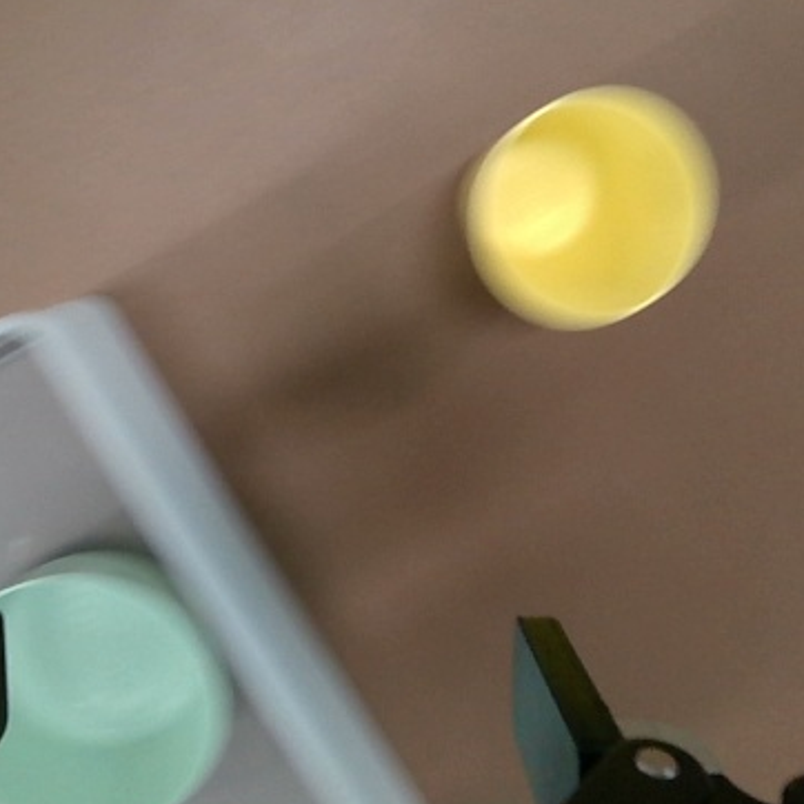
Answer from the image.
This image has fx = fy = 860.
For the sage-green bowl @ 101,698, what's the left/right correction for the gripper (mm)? 93 millimeters left
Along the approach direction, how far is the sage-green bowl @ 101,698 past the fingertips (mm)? roughly 230 millimeters
